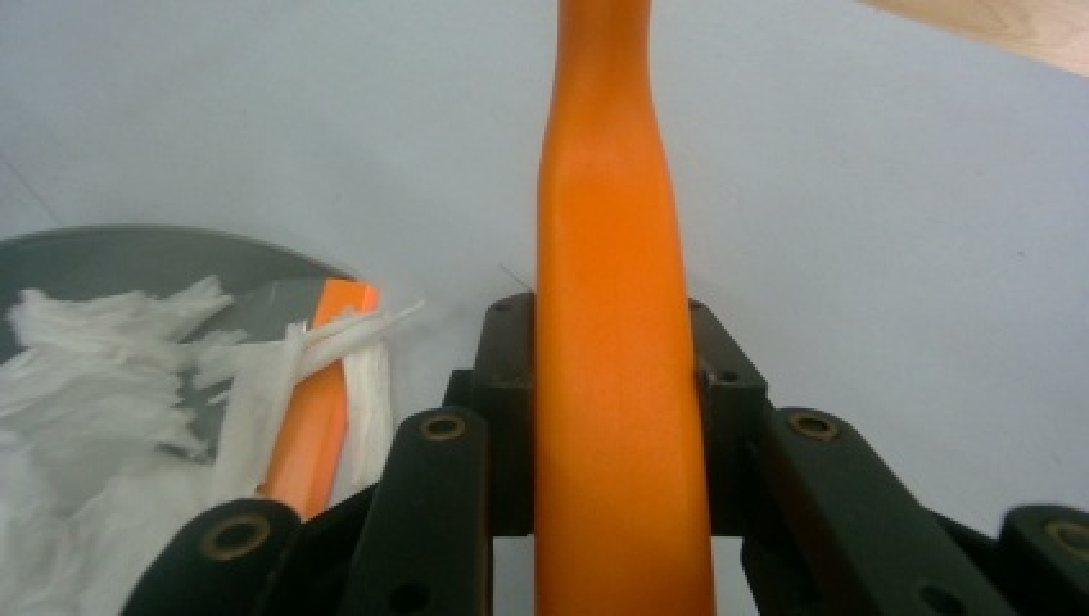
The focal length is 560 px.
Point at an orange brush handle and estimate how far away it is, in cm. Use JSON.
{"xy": [622, 524], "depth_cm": 7.0}
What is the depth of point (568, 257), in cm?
8.7
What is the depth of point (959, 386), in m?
0.159
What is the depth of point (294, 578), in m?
0.056
